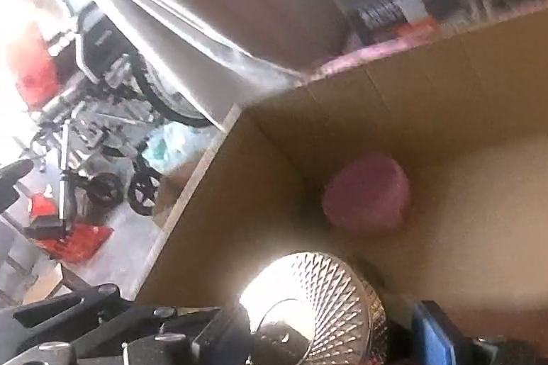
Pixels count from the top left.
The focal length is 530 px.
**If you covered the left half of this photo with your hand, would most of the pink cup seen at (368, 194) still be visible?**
yes

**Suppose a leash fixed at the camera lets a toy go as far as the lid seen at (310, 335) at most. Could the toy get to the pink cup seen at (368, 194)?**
no

